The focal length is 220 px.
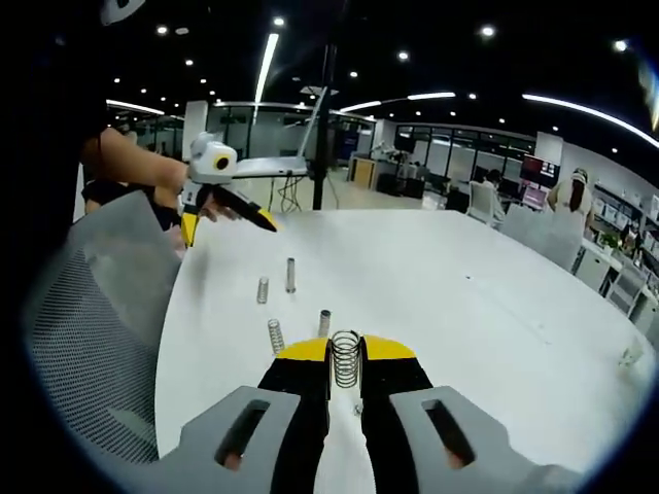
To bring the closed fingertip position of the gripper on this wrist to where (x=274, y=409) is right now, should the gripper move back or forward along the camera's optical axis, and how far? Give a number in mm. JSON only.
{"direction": "back", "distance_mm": 77}

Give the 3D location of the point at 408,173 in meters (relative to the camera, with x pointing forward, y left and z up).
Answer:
(5.374, -1.829, 1.835)

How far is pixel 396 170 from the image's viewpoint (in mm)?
5284

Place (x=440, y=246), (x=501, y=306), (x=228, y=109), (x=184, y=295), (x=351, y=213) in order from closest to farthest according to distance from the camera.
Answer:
(x=184, y=295), (x=501, y=306), (x=440, y=246), (x=351, y=213), (x=228, y=109)

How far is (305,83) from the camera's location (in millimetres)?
4286

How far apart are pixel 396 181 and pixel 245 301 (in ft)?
17.925

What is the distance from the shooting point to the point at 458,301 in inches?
14.04

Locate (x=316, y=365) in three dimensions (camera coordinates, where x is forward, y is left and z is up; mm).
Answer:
(79, 9, -50)

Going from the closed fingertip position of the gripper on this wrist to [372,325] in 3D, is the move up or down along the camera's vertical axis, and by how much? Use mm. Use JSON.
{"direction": "down", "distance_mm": 56}

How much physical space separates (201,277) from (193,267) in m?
0.046

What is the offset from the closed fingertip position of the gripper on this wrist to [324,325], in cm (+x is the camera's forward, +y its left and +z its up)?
(10.3, 2.0, -3.0)

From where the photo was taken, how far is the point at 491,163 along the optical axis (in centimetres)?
436.2

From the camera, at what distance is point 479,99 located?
338.0 centimetres

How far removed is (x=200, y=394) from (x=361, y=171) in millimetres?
5707

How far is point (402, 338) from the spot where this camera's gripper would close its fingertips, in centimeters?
18.3

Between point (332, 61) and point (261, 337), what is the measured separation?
83.4 centimetres

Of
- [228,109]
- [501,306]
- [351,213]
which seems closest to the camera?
[501,306]

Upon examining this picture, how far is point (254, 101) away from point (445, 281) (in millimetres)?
6208

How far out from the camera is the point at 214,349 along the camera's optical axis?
0.209m

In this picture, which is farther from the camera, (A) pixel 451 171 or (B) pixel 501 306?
(A) pixel 451 171

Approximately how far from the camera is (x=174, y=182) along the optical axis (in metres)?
0.286

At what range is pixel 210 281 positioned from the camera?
0.325 m

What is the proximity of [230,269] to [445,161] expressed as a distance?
20.350ft

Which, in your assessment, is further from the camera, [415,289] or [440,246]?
[440,246]

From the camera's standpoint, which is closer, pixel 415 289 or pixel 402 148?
pixel 415 289

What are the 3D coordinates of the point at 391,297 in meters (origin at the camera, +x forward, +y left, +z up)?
(0.354, -0.089, -0.094)

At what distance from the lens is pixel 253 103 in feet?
15.180
